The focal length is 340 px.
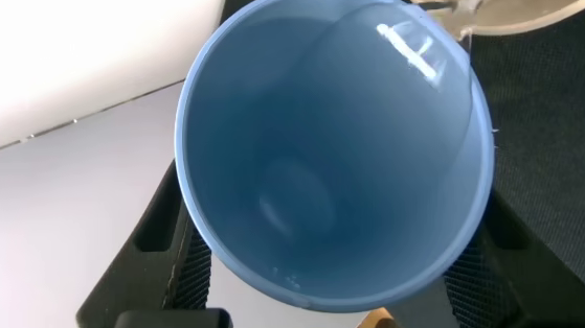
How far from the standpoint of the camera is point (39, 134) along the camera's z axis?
40.0 centimetres

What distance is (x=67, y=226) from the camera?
0.377 metres

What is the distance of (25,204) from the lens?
0.372 m

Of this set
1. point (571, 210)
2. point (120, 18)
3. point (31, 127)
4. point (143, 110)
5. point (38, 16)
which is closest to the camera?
point (571, 210)

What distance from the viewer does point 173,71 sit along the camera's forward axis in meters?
0.452

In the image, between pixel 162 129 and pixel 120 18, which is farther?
pixel 162 129

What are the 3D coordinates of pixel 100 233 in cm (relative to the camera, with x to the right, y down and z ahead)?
(-22.0, 8.0, 38.3)

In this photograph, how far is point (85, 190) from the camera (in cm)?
39.6

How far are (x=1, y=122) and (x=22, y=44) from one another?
0.113 metres

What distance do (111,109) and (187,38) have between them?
0.142 metres

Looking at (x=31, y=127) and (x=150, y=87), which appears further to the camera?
(x=150, y=87)

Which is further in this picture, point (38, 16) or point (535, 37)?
point (38, 16)

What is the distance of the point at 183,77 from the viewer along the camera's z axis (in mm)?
482

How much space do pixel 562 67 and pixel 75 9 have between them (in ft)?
1.188

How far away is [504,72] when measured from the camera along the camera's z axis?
0.677 feet

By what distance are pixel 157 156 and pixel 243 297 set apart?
0.680 feet

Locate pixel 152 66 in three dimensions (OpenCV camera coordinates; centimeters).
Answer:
(-17.5, -12.2, 41.8)

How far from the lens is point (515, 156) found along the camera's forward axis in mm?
224

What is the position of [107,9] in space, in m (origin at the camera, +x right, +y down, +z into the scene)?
(-0.172, -0.143, 0.307)

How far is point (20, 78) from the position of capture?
31.6cm

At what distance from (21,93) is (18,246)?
164mm

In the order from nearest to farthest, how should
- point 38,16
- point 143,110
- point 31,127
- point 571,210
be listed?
point 571,210 < point 38,16 < point 31,127 < point 143,110

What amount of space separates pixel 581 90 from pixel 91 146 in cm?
46.9
